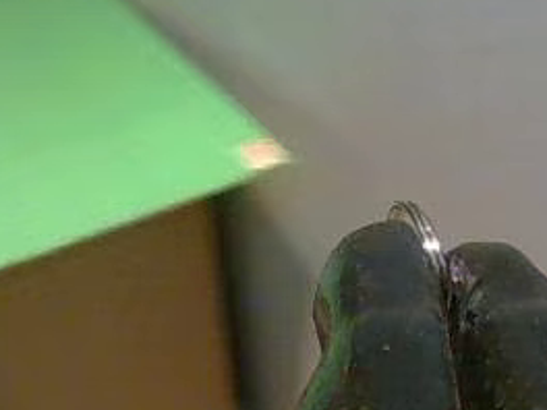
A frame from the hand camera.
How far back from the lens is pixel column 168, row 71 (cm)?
64.4 cm
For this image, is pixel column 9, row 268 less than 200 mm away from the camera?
no
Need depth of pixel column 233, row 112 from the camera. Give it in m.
0.585 m
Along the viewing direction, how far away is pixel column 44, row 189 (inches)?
20.6 in
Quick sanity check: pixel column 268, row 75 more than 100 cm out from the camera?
no
